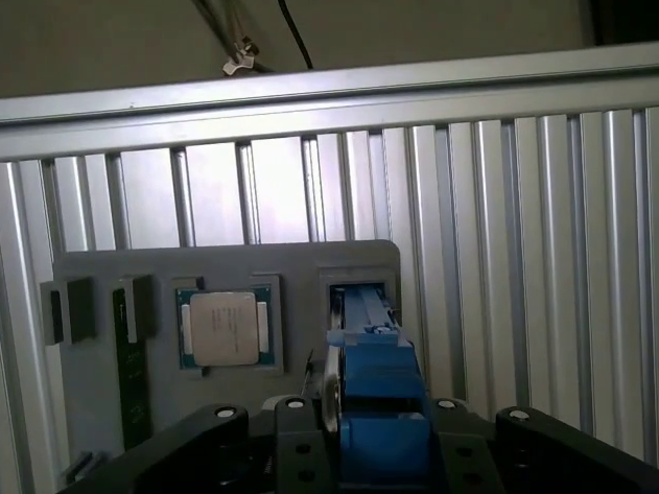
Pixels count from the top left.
please estimate depth for the spot at <291, 172>
(in meters)
Answer: 0.257 metres
Along the viewing direction, how far away is the spot at <563, 425>? (in meters)
Answer: 0.104 metres
Tell me the distance from the camera to the spot at <211, 384>. (in meters)
Answer: 0.240 metres
Give the range difference of the spot at <286, 355> relative to the spot at <275, 427>. (in meters)
Answer: 0.134 metres
